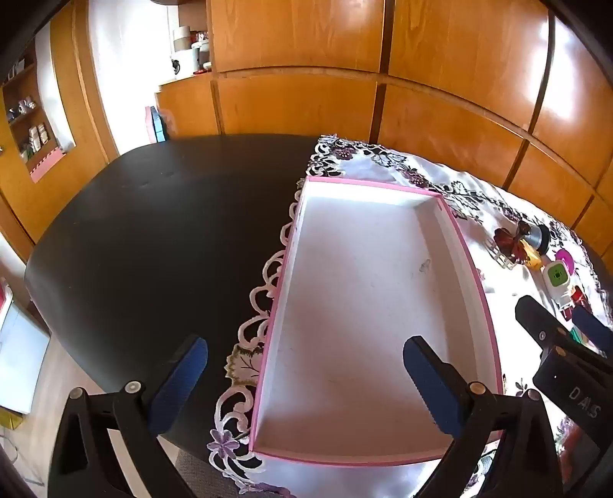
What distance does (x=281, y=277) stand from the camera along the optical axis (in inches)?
7.59

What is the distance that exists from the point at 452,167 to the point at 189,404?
64.9 cm

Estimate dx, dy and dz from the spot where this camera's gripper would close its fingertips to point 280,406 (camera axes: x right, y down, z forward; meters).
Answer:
(-0.018, 0.068, 0.022)

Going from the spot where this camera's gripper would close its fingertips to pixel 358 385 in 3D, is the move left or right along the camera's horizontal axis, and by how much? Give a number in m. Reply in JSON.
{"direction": "right", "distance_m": 0.041}

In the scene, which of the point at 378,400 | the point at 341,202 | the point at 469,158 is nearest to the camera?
the point at 378,400

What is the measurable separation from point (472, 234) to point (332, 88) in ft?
1.309

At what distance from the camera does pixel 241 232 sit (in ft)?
0.891

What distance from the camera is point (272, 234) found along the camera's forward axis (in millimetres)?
268

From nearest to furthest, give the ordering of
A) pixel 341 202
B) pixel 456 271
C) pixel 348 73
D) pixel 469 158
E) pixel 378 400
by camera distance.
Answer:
pixel 378 400, pixel 456 271, pixel 341 202, pixel 348 73, pixel 469 158

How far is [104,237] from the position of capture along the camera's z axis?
281mm

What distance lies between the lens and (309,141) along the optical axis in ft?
1.463

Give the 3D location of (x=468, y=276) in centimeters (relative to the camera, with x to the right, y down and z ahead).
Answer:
(17.0, 1.0, 20.1)

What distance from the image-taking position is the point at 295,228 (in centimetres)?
23.9

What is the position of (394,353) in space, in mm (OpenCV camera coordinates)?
(75, 71, 177)

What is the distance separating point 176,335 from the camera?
0.620ft

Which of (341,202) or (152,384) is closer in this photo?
(152,384)

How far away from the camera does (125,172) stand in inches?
16.69

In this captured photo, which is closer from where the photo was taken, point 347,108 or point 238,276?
point 238,276

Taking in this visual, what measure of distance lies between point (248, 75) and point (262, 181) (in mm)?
316

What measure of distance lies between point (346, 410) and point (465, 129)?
0.573 meters

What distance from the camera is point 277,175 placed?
1.159 ft

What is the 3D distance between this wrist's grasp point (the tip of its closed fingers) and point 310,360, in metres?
0.060

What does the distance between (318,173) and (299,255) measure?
17.1 centimetres

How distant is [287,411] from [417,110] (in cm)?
55.9

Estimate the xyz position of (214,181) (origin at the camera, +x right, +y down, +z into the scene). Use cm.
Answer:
(-15.0, -14.3, 35.2)

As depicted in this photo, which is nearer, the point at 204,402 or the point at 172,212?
the point at 204,402

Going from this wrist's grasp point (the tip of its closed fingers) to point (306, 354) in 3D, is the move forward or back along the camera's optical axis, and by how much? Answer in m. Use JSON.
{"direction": "forward", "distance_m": 0.048}
